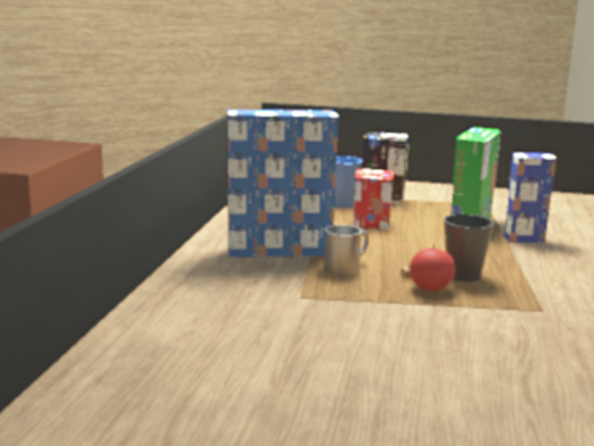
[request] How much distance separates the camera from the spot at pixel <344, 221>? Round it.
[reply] 1.8 metres
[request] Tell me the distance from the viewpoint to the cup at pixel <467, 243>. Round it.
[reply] 1.4 metres
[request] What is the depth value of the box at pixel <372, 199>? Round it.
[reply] 1.7 metres
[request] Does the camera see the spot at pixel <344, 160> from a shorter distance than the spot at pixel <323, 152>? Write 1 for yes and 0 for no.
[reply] 0
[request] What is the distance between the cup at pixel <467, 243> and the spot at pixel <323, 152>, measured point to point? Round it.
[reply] 0.3 metres
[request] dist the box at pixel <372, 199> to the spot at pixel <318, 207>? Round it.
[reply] 0.2 metres
